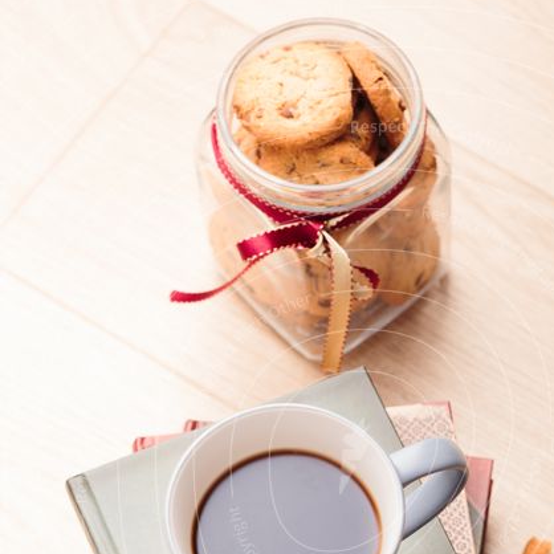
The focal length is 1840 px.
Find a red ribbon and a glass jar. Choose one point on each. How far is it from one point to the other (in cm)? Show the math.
Red ribbon: at (289, 232), depth ≈ 86.0 cm
Glass jar: at (365, 239), depth ≈ 87.6 cm
Offset in the image plane ≈ 3.5 cm
Depth offset = 87.6 - 86.0 = 1.6 cm
Straight-line distance = √(offset in the image plane² + depth offset²) = √(3.5² + 1.6²) = 3.8 cm
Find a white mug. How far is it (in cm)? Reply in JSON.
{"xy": [347, 453], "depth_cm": 77.4}
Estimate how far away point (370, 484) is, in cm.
77.1
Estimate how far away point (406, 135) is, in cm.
85.6
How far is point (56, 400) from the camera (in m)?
0.919
